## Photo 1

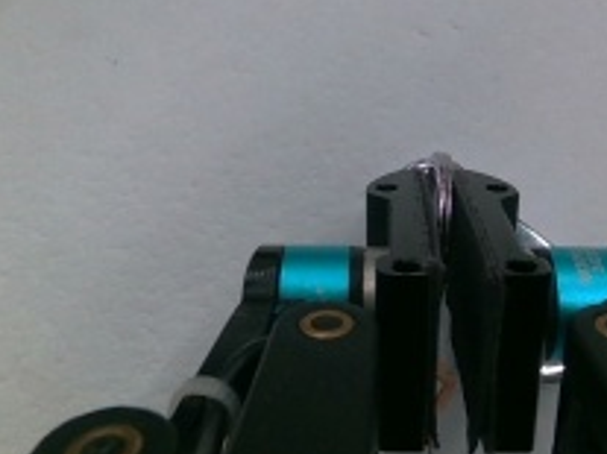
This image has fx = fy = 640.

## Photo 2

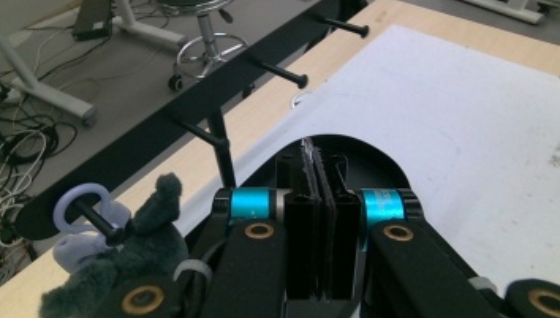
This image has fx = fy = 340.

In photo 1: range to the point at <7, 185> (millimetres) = 140
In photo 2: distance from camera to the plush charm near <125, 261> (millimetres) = 195
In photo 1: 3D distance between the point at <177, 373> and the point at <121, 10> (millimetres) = 82
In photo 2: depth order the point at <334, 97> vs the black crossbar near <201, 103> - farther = point at <334, 97>
